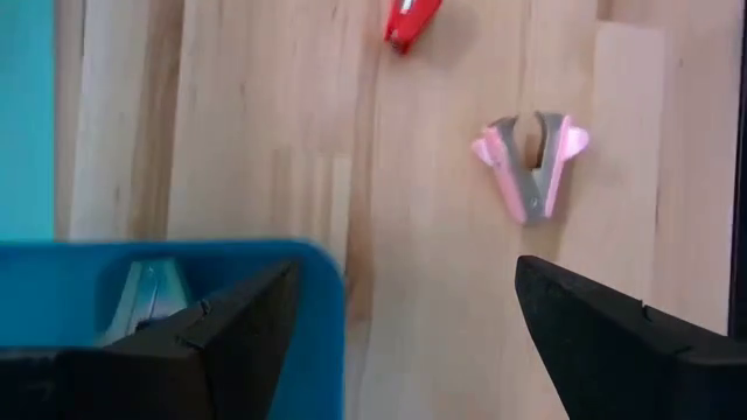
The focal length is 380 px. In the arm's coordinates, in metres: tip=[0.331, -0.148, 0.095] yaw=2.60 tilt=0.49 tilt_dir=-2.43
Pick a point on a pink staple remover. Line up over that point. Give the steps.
Pink staple remover: pixel (533, 198)
Where the gripper would land: (367, 269)
Offset right in the image ≈ 0.085 m
Offset up in the image ≈ 0.036 m
Image right, in the arm's axes = (cos(yaw), sin(yaw)) = (cos(2.60), sin(2.60)) = (-0.857, 0.516)
Image up, in the arm's axes = (-sin(yaw), cos(yaw)) = (-0.516, -0.857)
Move = offset right * image right + offset up * image up = 0.085 * (-0.857, 0.516) + 0.036 * (-0.516, -0.857) = (-0.091, 0.013) m
Goal = tip + move = (0.331, -0.148) + (-0.091, 0.013) = (0.240, -0.135) m
Distance to move = sqrt((-0.091)^2 + 0.013^2) = 0.092 m
Lined up already (within 0.02 m)? 0.092 >= 0.02, so no
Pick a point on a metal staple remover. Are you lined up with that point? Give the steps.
Metal staple remover: pixel (147, 296)
Where the gripper would land: (367, 269)
Offset right in the image ≈ -0.100 m
Offset up in the image ≈ -0.011 m
Image right, in the arm's axes = (cos(yaw), sin(yaw)) = (cos(2.60), sin(2.60)) = (-0.857, 0.516)
Image up, in the arm's axes = (-sin(yaw), cos(yaw)) = (-0.516, -0.857)
Move = offset right * image right + offset up * image up = -0.100 * (-0.857, 0.516) + (-0.011) * (-0.516, -0.857) = (0.091, -0.042) m
Goal = tip + move = (0.331, -0.148) + (0.091, -0.042) = (0.422, -0.190) m
Distance to move = sqrt(0.091^2 + (-0.042)^2) = 0.100 m
Lined up (within 0.02 m)? 0.100 >= 0.02, so no
